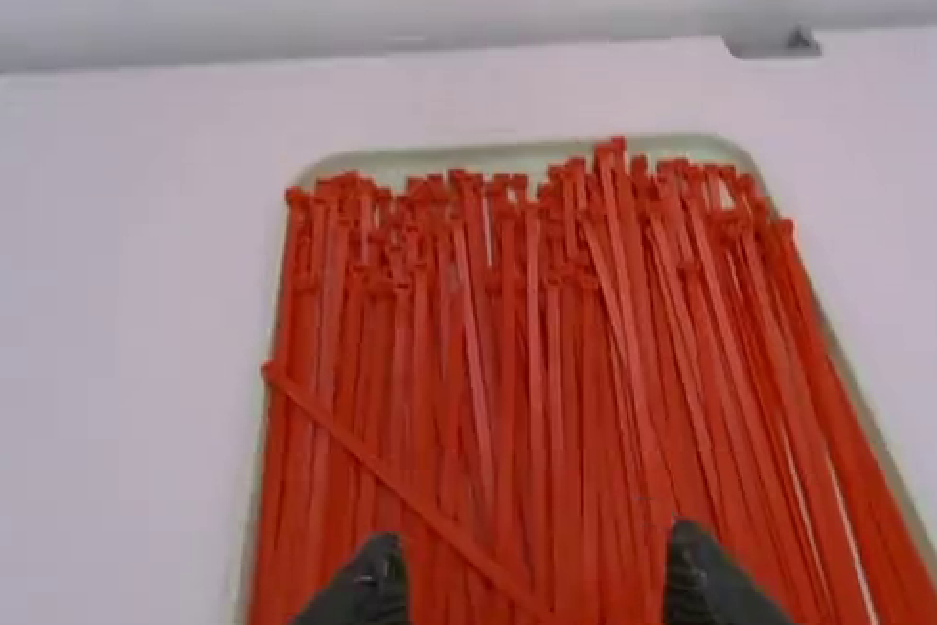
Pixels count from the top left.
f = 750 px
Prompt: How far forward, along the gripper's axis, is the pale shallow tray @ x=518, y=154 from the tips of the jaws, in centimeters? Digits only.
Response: 35.8

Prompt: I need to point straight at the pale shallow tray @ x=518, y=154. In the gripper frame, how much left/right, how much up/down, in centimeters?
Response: left 1.0, down 4.7

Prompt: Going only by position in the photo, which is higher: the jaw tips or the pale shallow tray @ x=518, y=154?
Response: the pale shallow tray @ x=518, y=154

